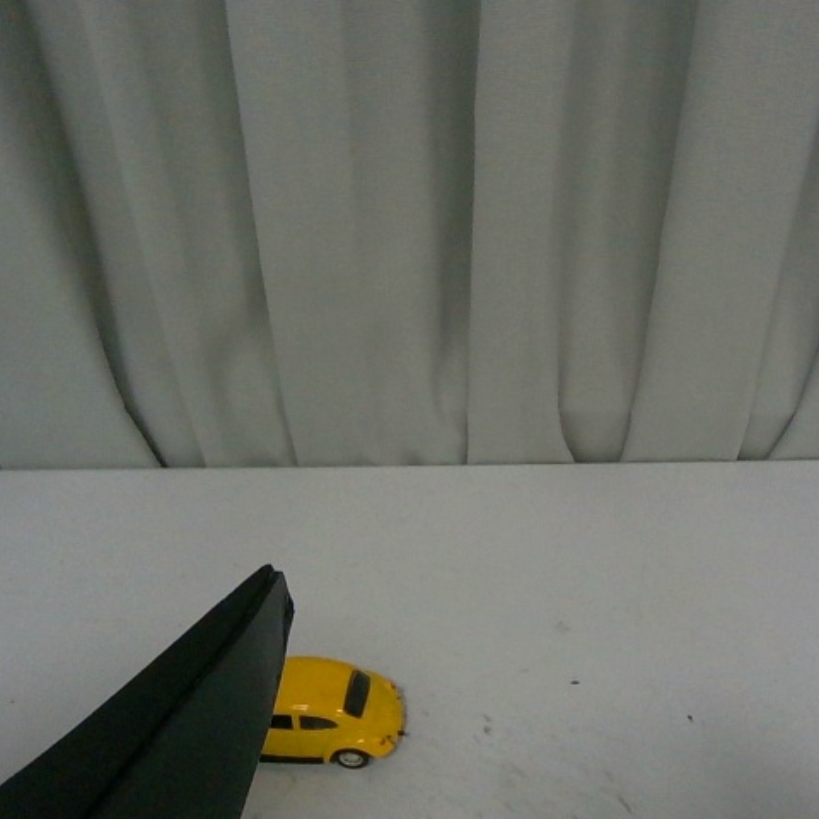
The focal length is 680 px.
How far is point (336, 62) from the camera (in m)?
0.38
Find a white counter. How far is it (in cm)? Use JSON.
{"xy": [700, 565], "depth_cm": 48.4}
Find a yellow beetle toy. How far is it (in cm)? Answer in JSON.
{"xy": [333, 714], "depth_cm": 33.7}
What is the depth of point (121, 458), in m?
0.58
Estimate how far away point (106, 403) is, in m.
0.54
